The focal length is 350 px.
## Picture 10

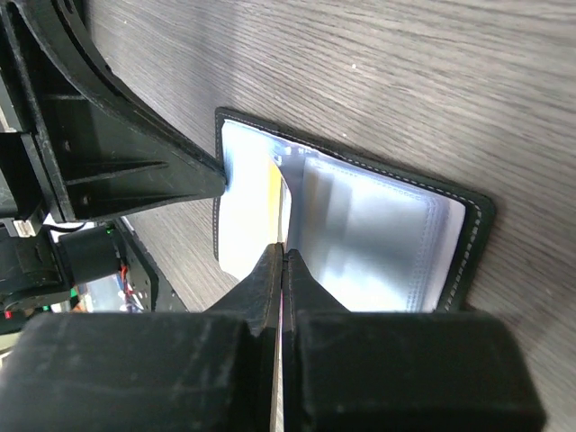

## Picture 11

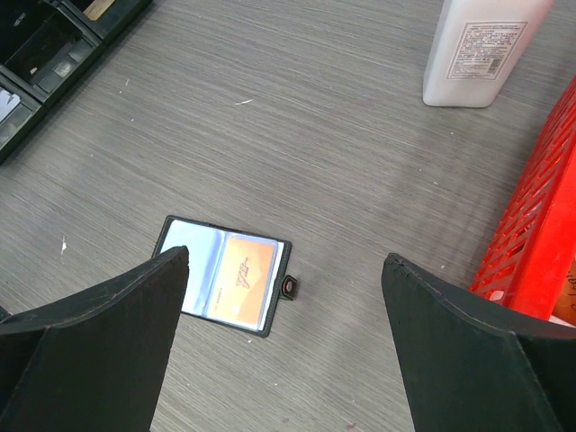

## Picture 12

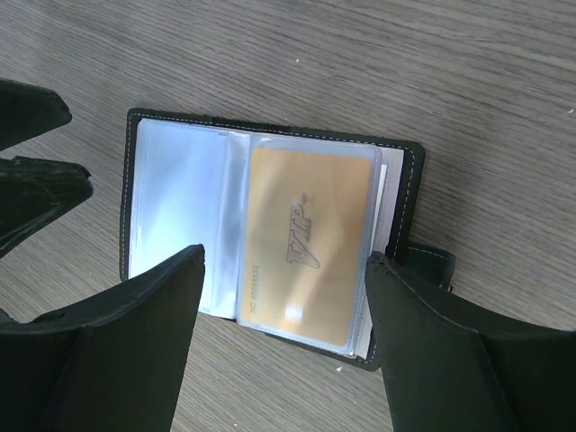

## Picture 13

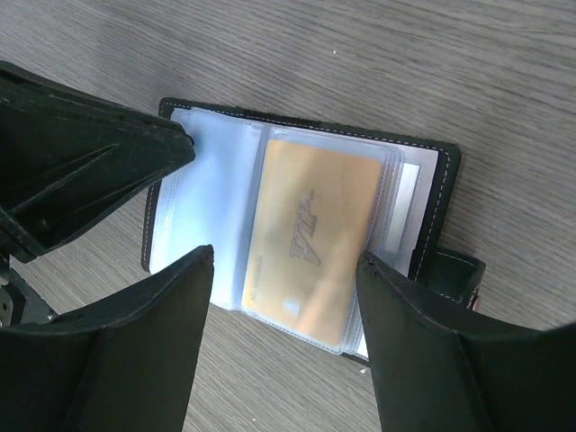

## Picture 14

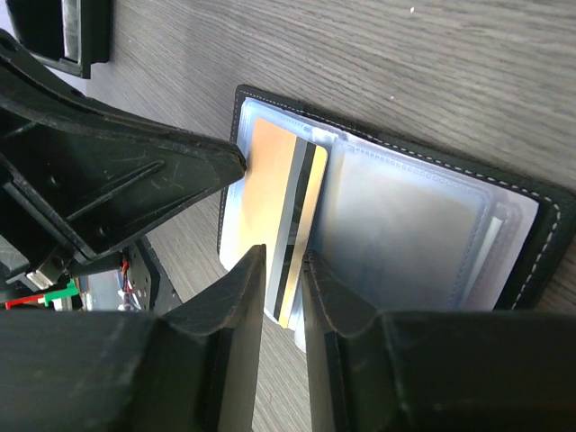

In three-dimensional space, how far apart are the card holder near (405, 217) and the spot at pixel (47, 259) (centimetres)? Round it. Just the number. 15
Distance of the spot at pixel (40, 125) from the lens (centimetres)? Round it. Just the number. 14
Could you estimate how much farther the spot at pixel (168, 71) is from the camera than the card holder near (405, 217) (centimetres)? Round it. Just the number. 15
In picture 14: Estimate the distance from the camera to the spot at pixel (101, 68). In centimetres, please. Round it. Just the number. 42
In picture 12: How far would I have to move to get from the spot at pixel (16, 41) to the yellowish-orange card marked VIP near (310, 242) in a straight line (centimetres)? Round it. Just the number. 23
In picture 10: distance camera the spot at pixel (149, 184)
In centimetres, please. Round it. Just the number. 19
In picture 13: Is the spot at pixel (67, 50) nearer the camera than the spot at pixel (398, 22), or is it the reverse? spot at pixel (398, 22)
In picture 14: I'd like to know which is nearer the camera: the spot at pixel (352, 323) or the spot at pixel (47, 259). spot at pixel (352, 323)
